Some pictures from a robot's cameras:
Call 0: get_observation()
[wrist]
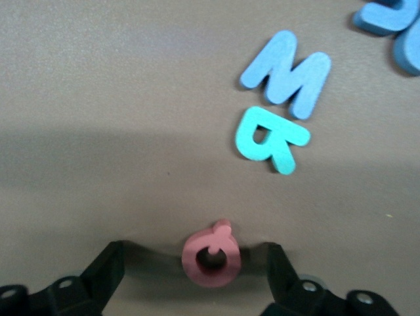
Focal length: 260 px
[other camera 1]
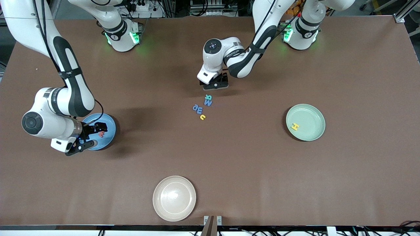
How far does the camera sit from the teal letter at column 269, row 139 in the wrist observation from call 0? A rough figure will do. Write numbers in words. Thirteen centimetres
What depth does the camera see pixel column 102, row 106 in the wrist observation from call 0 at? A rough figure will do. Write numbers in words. Thirteen centimetres
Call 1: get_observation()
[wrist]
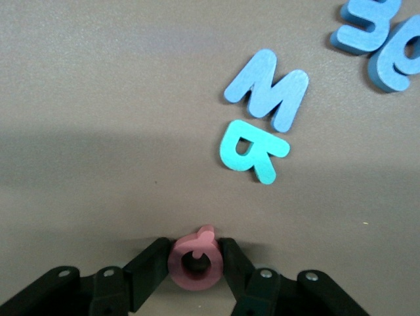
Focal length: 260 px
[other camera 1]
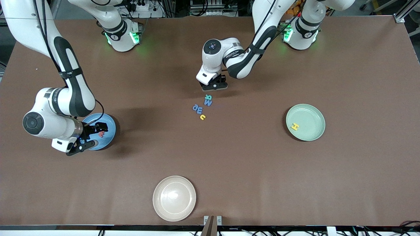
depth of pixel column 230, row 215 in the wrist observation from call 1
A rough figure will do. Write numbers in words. Fifteen centimetres
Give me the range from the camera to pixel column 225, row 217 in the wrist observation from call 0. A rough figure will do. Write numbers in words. Fourteen centimetres
